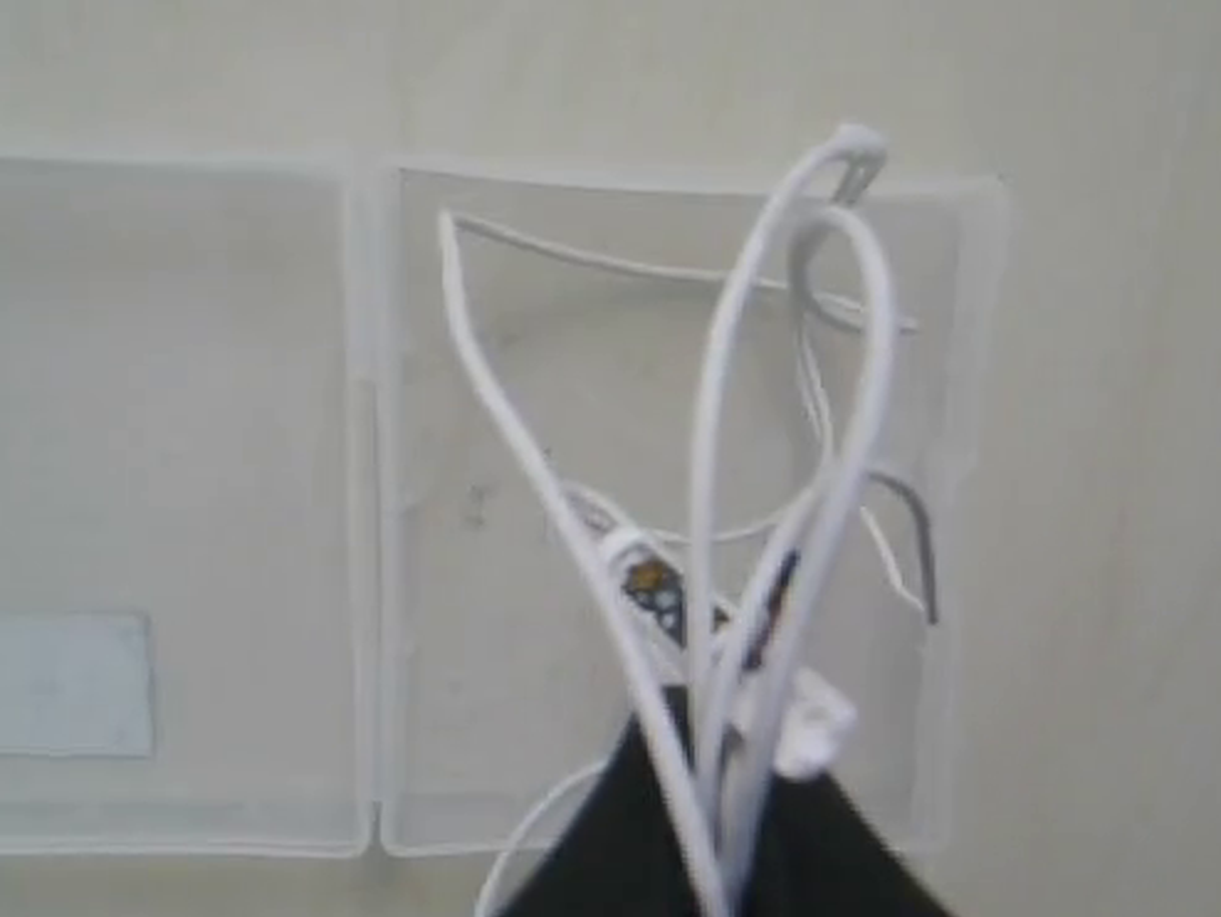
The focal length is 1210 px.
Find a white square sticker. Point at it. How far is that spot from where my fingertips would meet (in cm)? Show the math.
Where the fingertips would meet: at (714, 776), depth: about 12.0 cm
White square sticker: at (50, 683), depth: about 19.8 cm
Ahead = object depth - fingertip depth = 19.8 - 12.0 = 7.8 cm
Right of the fingertips: about -10.6 cm
Down from the fingertips: about 0.6 cm
Distance = sqrt(ahead^2 + right^2 + down^2) = sqrt(7.8^2 + (-10.6)^2 + 0.6^2) = 13.2 cm
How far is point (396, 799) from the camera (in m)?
0.209
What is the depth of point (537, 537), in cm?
20.1
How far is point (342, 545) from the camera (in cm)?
19.8
